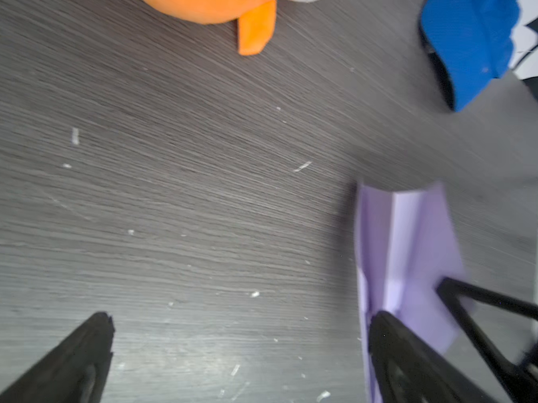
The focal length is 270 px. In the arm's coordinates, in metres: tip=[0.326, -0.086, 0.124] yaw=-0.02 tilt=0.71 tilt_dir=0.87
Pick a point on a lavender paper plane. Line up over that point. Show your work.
Lavender paper plane: pixel (406, 244)
Spot straight below the gripper: (159, 261)
Offset right in the image: about 0.198 m
Offset up in the image: about 0.003 m
Image right, in the arm's axes = (cos(yaw), sin(yaw)) = (cos(-0.02), sin(-0.02)) = (1.000, -0.020)
Image up, in the arm's axes = (-sin(yaw), cos(yaw)) = (0.020, 1.000)
Move = offset right * image right + offset up * image up = 0.198 * (1.000, -0.020) + 0.003 * (0.020, 1.000) = (0.198, -0.001) m
Goal = tip + move = (0.326, -0.086) + (0.198, -0.001) = (0.524, -0.087) m
Distance to move = sqrt(0.198^2 + (-0.001)^2) = 0.198 m
Lined up to begin with (within 0.02 m)? 0.198 >= 0.02, so no
